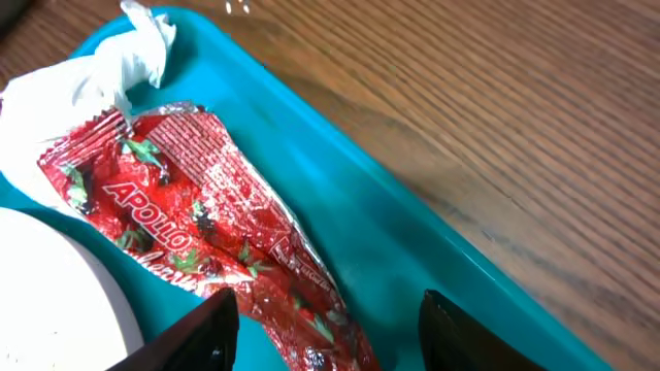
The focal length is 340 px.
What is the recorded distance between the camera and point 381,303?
12.6cm

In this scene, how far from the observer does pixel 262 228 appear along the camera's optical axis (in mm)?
123

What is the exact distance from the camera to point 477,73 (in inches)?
5.55

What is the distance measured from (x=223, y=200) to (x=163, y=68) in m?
0.07

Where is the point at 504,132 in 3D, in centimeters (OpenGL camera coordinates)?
(7.2, 2.1, -13.4)

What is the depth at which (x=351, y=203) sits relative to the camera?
0.14m

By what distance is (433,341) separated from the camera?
0.271 ft

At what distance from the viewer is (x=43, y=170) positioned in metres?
0.11

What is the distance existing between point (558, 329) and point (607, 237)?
0.04 meters

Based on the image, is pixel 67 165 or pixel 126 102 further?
pixel 126 102

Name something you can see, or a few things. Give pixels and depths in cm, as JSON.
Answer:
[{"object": "wrapper", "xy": [216, 237], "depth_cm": 12.3}]

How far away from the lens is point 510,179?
0.13m

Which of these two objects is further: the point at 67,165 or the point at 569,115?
the point at 569,115

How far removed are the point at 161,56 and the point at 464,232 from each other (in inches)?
5.84

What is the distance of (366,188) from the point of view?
12.8 cm

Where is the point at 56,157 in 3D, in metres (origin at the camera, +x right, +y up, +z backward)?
(-0.088, 0.009, -0.107)

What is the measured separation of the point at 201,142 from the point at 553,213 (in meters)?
0.14
